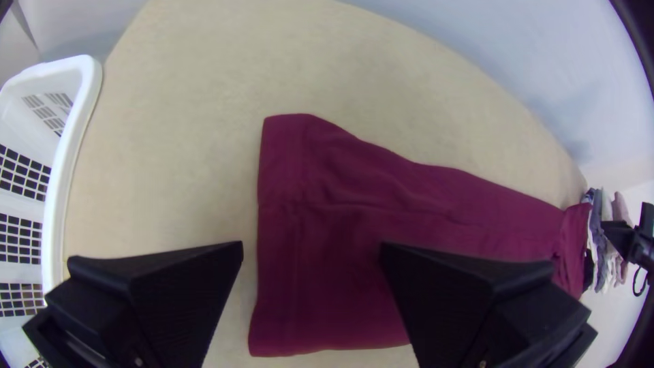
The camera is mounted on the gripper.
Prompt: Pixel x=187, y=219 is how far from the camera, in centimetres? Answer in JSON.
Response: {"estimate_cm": 13}

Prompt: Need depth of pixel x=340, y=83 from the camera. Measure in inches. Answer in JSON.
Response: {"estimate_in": 7}

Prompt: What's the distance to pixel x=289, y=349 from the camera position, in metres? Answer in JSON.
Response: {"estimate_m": 0.12}

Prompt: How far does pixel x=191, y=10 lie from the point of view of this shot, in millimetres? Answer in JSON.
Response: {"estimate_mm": 154}

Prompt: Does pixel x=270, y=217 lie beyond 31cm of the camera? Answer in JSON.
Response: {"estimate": false}

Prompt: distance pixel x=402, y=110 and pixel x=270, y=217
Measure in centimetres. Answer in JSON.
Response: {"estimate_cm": 14}

